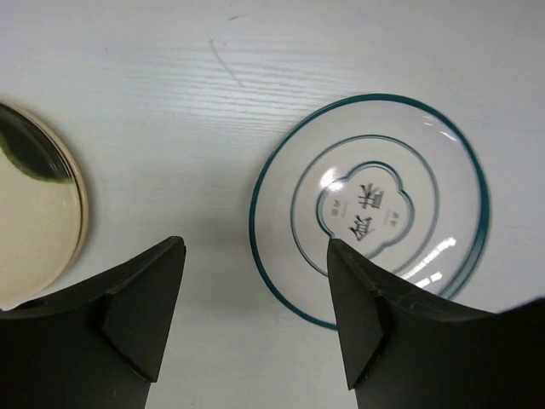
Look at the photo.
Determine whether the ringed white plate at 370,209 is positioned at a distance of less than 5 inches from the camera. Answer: no
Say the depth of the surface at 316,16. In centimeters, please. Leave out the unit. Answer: 24.3
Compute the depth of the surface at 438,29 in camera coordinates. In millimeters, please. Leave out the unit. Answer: 251
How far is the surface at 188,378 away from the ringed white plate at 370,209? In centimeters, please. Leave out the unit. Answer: 21.6
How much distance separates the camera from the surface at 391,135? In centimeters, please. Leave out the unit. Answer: 26.3
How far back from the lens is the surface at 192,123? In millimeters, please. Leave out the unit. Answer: 251
